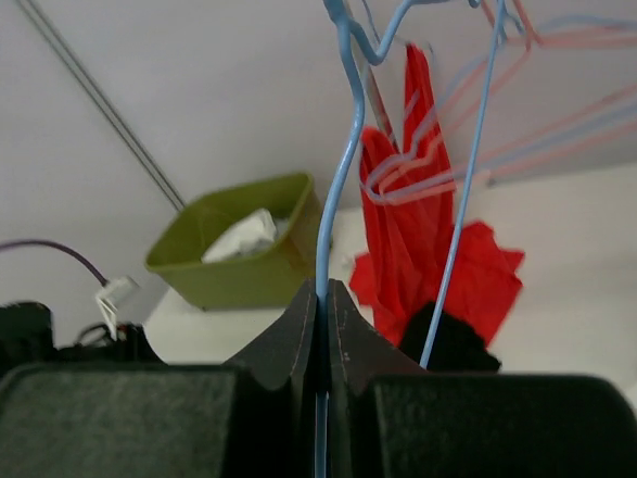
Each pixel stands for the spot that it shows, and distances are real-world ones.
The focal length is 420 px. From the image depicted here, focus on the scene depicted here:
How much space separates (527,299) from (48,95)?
43.00 inches

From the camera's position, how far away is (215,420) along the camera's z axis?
0.104 ft

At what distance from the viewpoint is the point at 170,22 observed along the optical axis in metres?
0.90

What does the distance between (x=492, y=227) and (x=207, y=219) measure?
0.69 meters

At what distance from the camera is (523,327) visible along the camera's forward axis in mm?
625

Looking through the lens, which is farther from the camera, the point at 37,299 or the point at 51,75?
the point at 51,75

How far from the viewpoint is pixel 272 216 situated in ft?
3.47

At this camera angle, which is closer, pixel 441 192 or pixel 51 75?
pixel 441 192

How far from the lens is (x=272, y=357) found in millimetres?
82

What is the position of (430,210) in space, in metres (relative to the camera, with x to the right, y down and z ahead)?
(0.179, -0.046, 0.673)

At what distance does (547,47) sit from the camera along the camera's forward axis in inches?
28.50

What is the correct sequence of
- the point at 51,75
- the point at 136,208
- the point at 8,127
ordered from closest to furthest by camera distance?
1. the point at 8,127
2. the point at 51,75
3. the point at 136,208

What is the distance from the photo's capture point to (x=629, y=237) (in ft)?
2.18

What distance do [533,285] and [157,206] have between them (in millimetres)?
989

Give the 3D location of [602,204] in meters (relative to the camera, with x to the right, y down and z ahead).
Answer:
(0.506, -0.061, 0.739)

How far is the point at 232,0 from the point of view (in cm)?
83.2

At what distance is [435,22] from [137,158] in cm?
84.4

